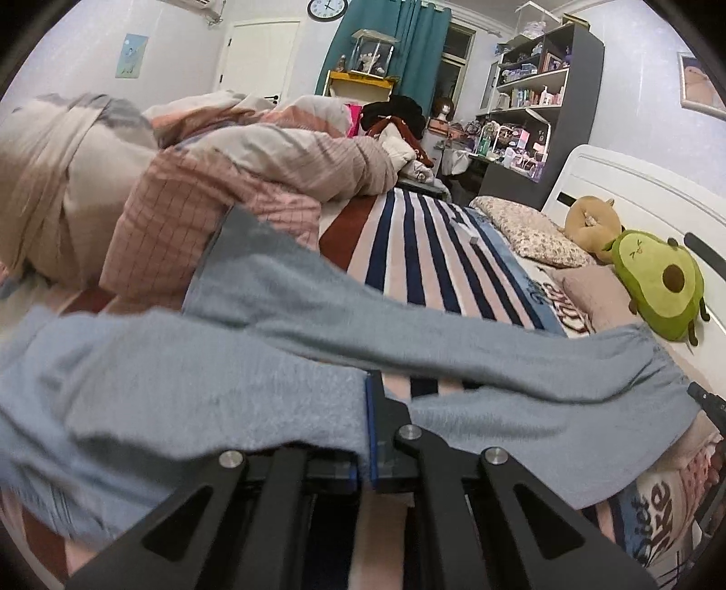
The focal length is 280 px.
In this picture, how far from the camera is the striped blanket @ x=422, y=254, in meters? 0.620
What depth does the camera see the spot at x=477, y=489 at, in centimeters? 6.3
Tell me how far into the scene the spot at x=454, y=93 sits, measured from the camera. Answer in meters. 2.168
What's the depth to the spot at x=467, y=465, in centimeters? 6.8
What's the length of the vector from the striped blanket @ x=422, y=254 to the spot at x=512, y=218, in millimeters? 659
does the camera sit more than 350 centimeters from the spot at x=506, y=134 no
